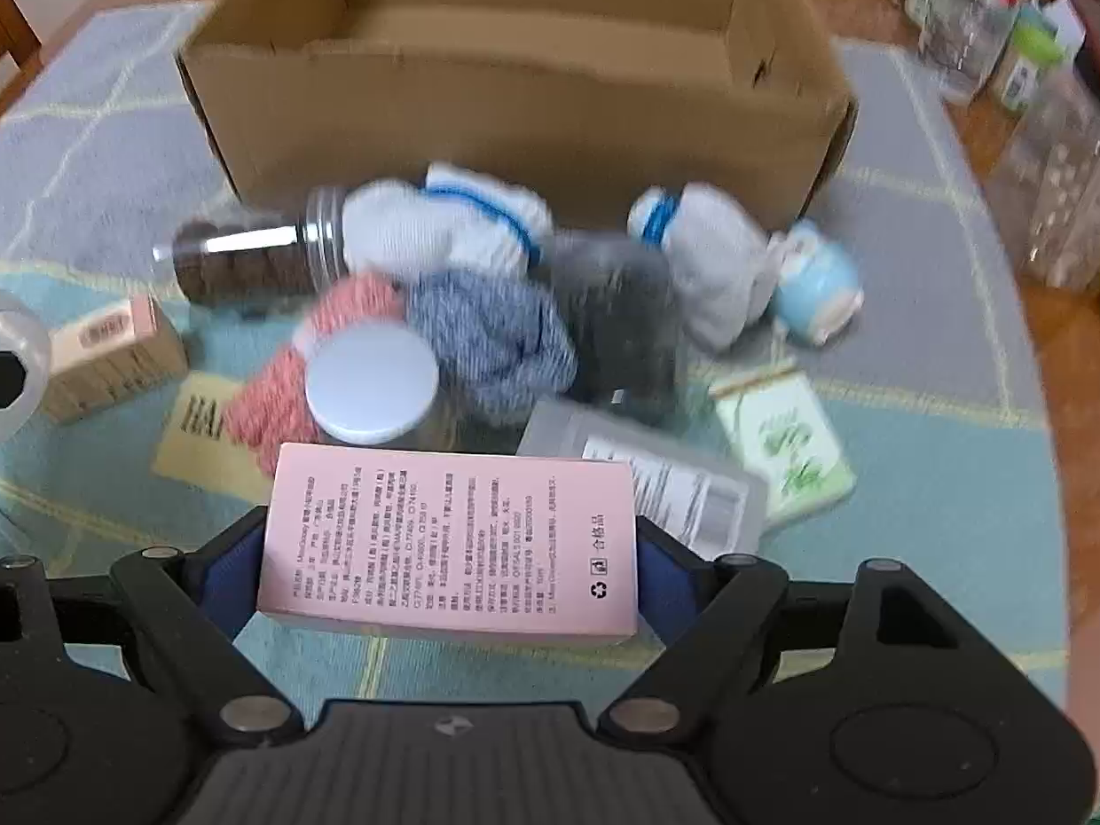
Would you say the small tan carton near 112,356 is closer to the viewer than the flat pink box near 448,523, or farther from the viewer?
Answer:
Farther
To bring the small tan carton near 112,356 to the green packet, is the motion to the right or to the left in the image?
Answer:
Right
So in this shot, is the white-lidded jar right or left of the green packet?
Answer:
Left
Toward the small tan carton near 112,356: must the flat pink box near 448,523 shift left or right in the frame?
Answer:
Left
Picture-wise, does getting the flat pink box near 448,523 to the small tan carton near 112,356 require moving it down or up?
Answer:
Up
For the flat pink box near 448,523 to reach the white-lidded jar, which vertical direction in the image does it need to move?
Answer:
Up
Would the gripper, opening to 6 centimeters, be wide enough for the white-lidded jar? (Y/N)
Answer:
Y
